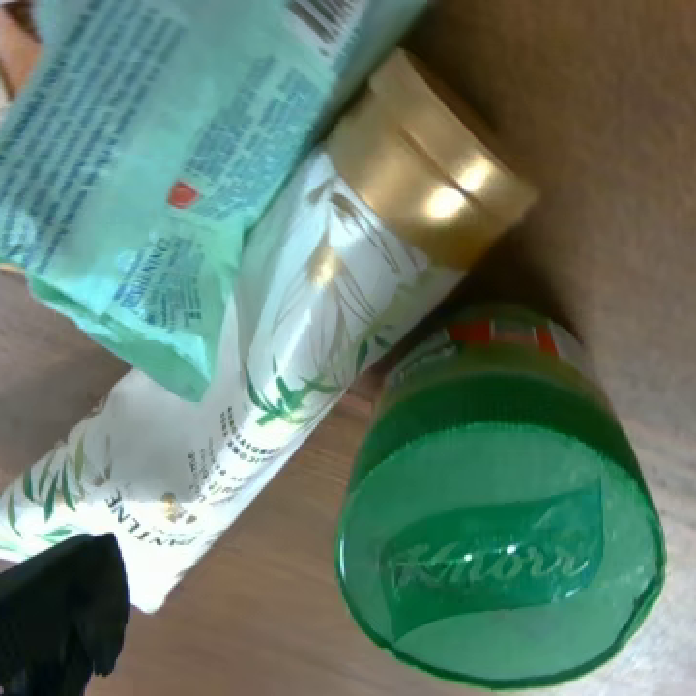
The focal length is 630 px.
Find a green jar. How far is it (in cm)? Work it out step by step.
Location: (501, 538)
Endpoints: (341, 584), (626, 441)
Apparent span = √((626 - 341)² + (584 - 441)²) = 319 px
Real span ≈ 6.5 cm
Depth = focal length · real span / apparent span = 630 · 6.5 / 319 = 12.8 cm
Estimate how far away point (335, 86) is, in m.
0.149
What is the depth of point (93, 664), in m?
0.089
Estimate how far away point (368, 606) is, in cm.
13.1
